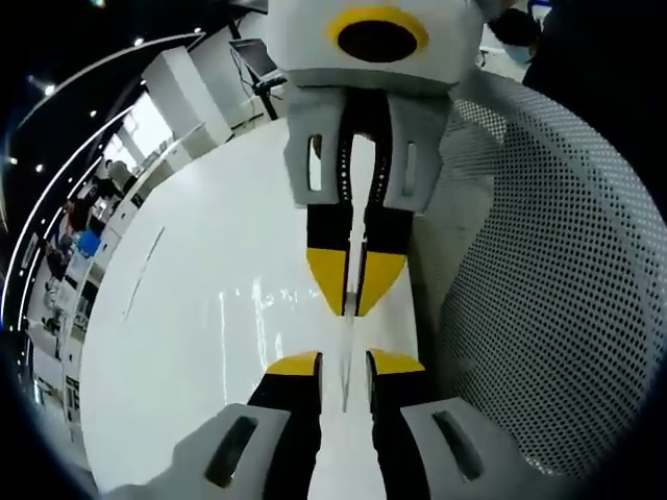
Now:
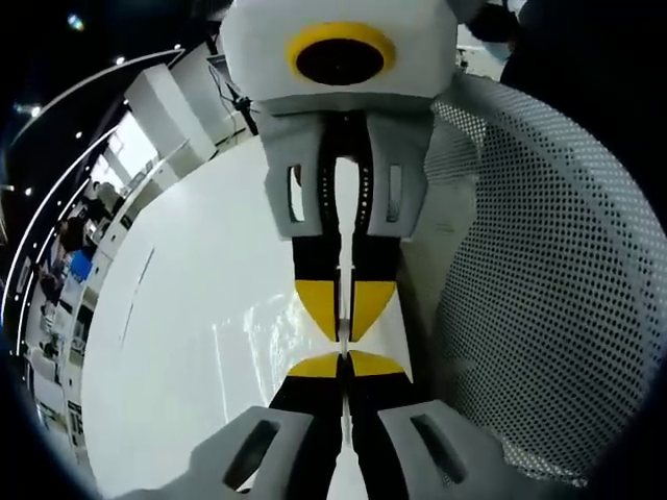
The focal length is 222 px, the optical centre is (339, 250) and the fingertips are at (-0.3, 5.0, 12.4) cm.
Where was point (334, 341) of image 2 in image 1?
[339, 315]
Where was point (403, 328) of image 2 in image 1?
[413, 322]
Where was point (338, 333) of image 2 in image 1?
[344, 307]
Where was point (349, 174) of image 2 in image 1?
[365, 154]
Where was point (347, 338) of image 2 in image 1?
[353, 312]
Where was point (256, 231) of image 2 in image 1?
[269, 211]
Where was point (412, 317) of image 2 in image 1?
[421, 312]
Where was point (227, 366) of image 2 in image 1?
[230, 340]
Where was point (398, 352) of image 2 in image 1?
[409, 349]
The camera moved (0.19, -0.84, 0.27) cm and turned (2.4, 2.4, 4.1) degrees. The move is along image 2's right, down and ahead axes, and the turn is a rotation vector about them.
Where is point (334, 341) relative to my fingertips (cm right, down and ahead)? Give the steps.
In image 1: (339, 315)
Lens distortion: too large to triangulate
Estimated depth ≈ 13.4 cm
Right of the camera ≈ -0.4 cm
Down from the camera ≈ 5.8 cm
Offset = (right, down, depth) - fingertips = (-0.4, 5.8, 13.4) - (-0.3, 5.0, 12.4) = (-0.1, 0.8, 1.0) cm
Between the fingers? maybe
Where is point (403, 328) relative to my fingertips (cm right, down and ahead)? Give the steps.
In image 1: (413, 322)
Lens distortion: too large to triangulate
Estimated depth ≈ 17.7 cm
Right of the camera ≈ 5.5 cm
Down from the camera ≈ 6.7 cm
Offset = (right, down, depth) - fingertips = (5.5, 6.7, 17.7) - (-0.3, 5.0, 12.4) = (5.8, 1.7, 5.3) cm
Between the fingers? no
